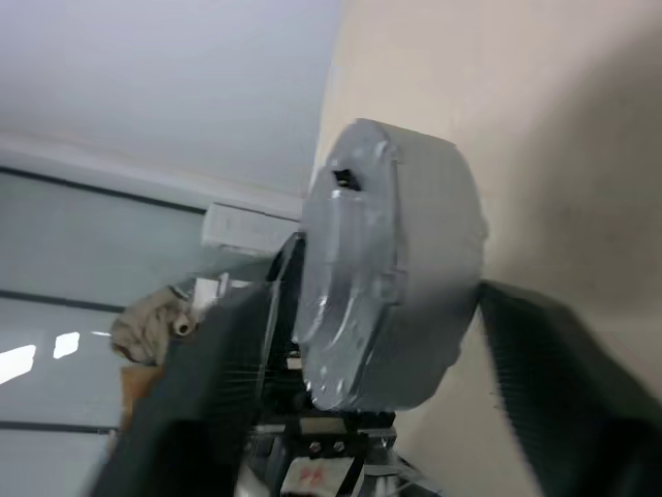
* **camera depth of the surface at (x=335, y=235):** 0.089 m
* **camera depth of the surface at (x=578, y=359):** 0.068 m
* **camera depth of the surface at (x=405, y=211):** 0.082 m
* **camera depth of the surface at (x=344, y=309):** 0.092 m
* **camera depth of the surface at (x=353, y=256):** 0.087 m
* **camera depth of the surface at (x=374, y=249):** 0.084 m
